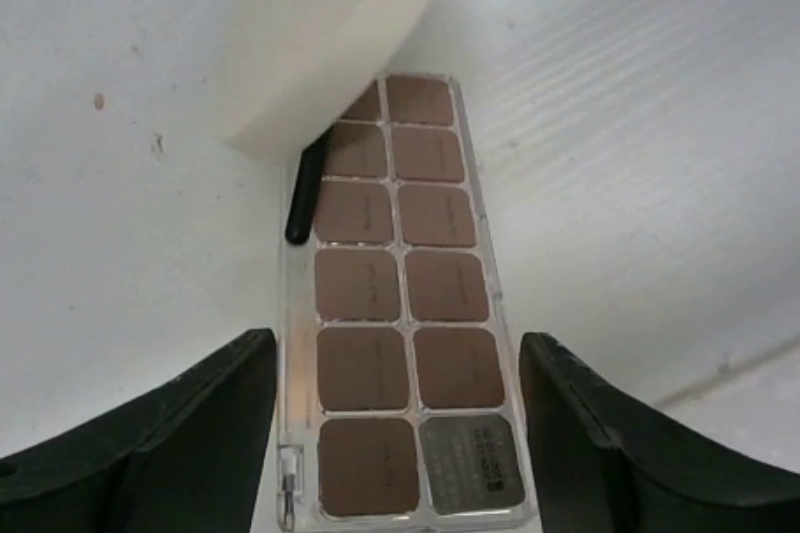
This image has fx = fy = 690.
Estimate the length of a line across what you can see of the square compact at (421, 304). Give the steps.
Physical size ≈ 5.1 cm
Edge pixels: (284, 314), (500, 299)
Apparent size = √((500 - 284)² + (314 - 299)²) = 217 px
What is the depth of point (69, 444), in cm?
8.5
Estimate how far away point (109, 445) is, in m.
0.083
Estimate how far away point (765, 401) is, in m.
0.261
